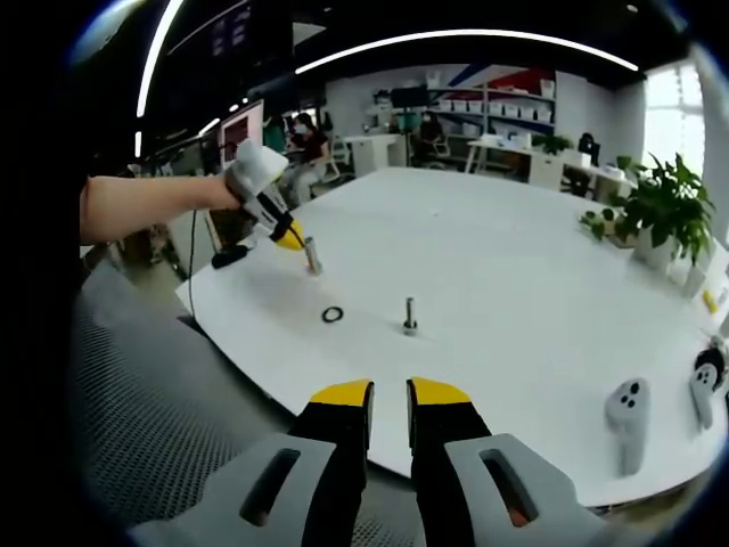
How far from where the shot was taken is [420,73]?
4.102 m

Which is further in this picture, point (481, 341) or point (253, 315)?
point (253, 315)

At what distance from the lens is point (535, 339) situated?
292 millimetres

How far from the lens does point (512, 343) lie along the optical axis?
29.3 cm

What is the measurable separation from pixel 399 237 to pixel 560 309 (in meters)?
0.385

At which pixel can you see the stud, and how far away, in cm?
[409,315], 31.9 cm

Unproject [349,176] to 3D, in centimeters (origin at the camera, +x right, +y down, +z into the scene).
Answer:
(-56.5, -164.9, 385.0)

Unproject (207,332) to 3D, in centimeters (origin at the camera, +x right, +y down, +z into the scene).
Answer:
(-32.1, 10.9, 34.9)

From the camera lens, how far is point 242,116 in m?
0.645

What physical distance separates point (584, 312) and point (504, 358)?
0.670 feet

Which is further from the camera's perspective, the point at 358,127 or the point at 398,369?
the point at 358,127

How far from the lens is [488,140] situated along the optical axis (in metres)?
2.603

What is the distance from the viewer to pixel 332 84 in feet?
15.824

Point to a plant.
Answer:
[665,205]

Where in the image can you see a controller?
(627, 413)

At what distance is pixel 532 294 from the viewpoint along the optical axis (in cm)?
36.6

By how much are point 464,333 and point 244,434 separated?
320 mm

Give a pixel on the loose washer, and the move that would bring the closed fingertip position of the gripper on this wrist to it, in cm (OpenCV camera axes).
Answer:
(333,315), offset (-8.9, 1.1, 24.5)

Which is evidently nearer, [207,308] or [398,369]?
[398,369]

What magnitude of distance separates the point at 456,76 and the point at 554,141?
10.856 feet

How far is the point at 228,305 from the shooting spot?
406mm
